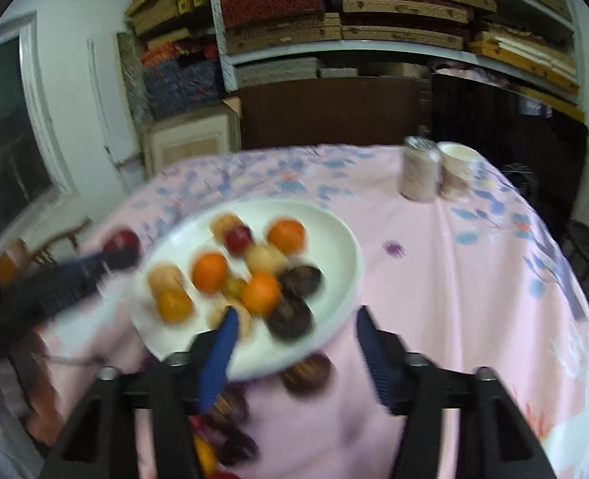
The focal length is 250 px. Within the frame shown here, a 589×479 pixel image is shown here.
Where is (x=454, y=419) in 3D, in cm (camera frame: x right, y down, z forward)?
(12.1, 13.6, 12.5)

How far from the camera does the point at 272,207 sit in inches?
13.81

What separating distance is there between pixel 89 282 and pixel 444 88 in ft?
3.66

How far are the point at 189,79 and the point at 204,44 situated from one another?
0.41 meters

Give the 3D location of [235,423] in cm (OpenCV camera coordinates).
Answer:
(-4.5, 13.7, 14.8)

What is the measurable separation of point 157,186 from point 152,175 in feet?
3.11

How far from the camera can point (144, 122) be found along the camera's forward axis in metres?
1.25

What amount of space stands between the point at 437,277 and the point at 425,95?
38.10 inches

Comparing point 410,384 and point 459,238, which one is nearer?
point 410,384

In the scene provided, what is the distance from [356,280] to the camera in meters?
0.22

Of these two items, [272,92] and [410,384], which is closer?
[410,384]

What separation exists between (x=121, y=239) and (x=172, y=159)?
50.21 inches

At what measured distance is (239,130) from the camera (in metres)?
1.11

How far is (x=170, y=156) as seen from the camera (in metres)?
1.24

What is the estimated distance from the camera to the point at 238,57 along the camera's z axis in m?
0.94

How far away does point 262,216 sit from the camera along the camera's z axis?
35.2 cm

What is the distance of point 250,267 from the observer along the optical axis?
25.3 cm

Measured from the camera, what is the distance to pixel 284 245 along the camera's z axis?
0.27m

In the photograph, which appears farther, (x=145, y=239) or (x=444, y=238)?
(x=145, y=239)

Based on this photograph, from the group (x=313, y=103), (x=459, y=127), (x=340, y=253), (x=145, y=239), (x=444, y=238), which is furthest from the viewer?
(x=313, y=103)

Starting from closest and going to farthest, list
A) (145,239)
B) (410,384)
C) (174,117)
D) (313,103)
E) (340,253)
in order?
1. (410,384)
2. (340,253)
3. (145,239)
4. (313,103)
5. (174,117)

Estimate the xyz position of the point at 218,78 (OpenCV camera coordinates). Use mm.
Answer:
(-403, -848, 1087)

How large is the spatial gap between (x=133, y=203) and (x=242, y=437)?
0.54 meters
